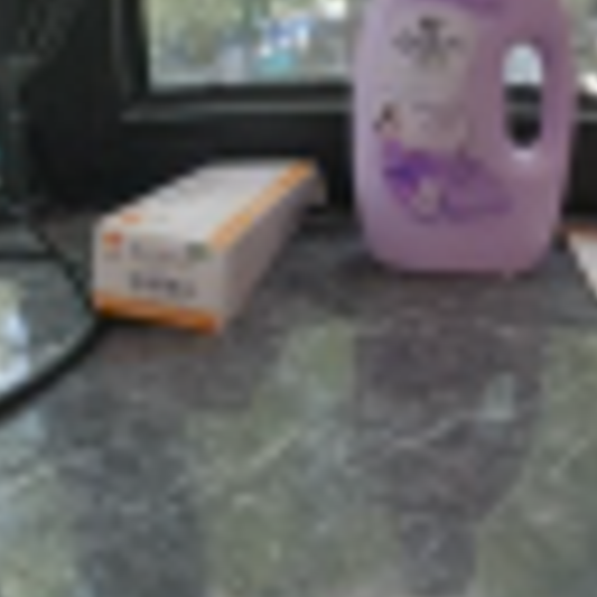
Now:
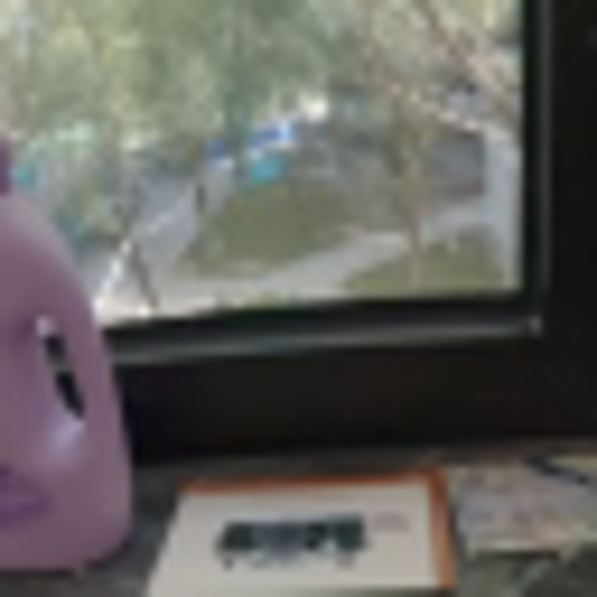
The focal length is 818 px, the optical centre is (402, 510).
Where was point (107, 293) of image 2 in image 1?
hidden
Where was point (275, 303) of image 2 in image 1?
out of view
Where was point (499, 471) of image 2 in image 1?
out of view
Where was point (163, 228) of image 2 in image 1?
hidden
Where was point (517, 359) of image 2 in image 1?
out of view
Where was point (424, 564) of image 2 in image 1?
out of view
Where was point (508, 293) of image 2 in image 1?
out of view
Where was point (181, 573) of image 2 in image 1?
out of view
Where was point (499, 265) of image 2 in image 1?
out of view
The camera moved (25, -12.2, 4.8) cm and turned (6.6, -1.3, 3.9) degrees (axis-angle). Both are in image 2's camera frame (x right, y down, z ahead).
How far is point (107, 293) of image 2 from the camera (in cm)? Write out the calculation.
Same point in image 1: hidden, so can't triangulate
Depth by eye ≈ 52.1 cm
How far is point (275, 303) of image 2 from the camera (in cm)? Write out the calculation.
Same point in image 1: out of view, so can't triangulate
Depth by eye ≈ 53.1 cm
